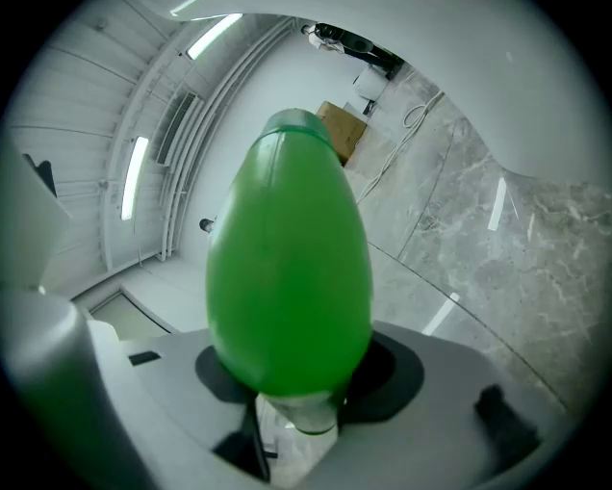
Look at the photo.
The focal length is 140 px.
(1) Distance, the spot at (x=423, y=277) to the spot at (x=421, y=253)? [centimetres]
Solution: 5 cm
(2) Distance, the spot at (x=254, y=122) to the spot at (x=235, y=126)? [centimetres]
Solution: 40 cm
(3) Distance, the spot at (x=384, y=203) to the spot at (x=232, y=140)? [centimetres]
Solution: 312 cm
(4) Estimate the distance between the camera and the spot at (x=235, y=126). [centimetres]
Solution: 220 cm
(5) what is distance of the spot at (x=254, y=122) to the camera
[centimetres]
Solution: 219 cm
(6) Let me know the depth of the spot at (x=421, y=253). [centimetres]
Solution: 23 cm
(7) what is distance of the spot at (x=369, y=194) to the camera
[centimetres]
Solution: 58 cm
